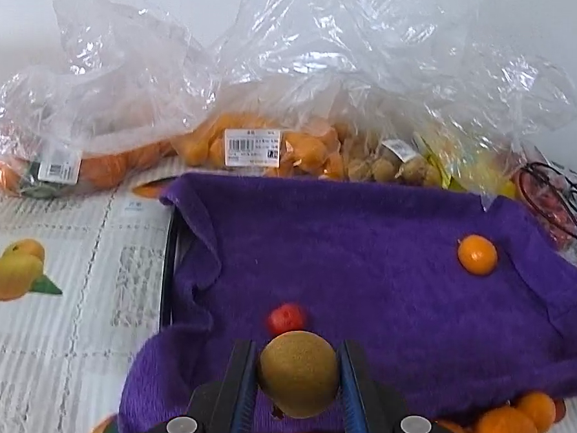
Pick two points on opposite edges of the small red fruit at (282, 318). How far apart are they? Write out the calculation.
True size ≈ 2.5 cm
Edge pixels: (266, 322), (306, 313)
Size in the image = sqrt((306 - 266)^2 + (322 - 313)^2) = 41 px
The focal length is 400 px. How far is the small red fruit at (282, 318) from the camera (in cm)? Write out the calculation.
Depth = focal length * true size / size in the image = 400 * 2.5 / 41 = 24.4 cm
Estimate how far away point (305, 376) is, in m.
0.105
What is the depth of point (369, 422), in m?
0.077
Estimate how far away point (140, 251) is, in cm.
28.7
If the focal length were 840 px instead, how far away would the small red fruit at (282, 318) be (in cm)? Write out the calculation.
Depth = focal length * true size / size in the image = 840 * 2.5 / 41 = 51.2 cm
